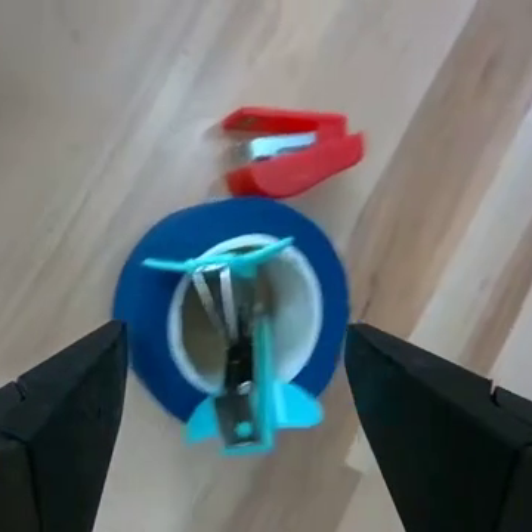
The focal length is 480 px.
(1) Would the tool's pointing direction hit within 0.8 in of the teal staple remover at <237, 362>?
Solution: yep
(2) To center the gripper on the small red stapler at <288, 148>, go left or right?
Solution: right
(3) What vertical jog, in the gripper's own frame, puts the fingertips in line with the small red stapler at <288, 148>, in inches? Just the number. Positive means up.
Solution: 1.6
